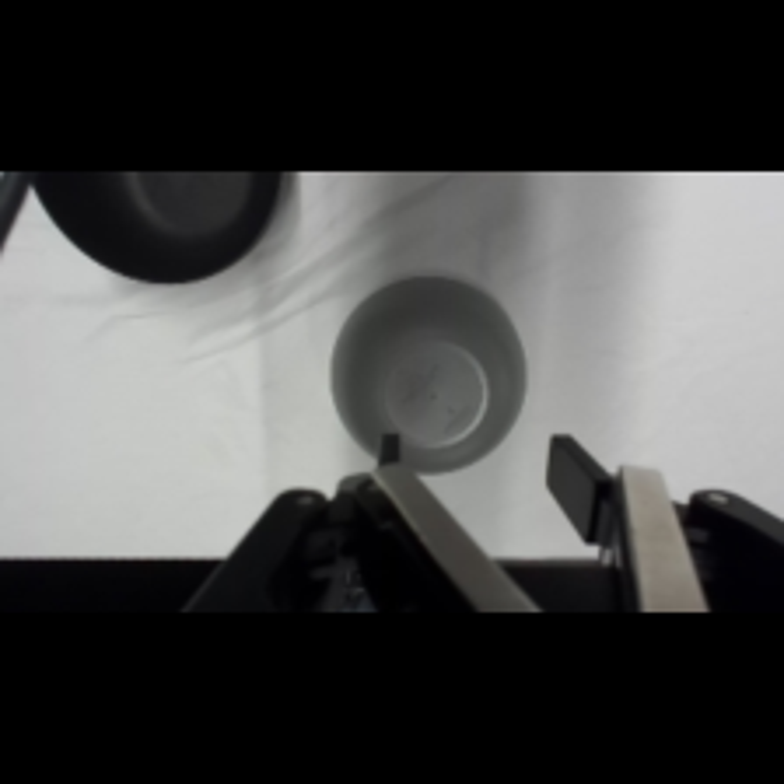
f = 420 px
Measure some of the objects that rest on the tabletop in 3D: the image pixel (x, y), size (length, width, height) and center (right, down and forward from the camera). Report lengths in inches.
gray bowl: [439, 365]; [6.1, 5.9, 2.2]; [1.2, -0.7, 14.0] in

